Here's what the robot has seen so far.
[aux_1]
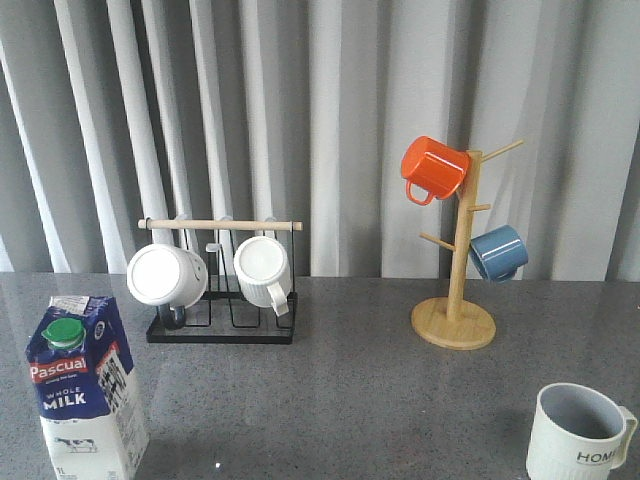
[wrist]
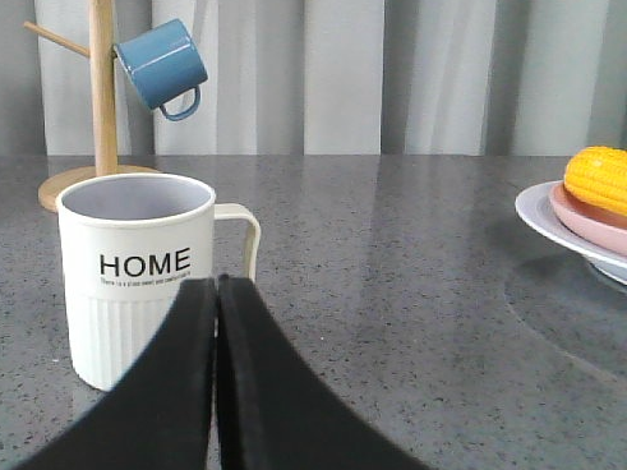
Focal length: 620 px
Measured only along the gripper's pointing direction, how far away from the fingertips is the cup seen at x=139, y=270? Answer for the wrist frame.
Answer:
about 16.1 centimeters
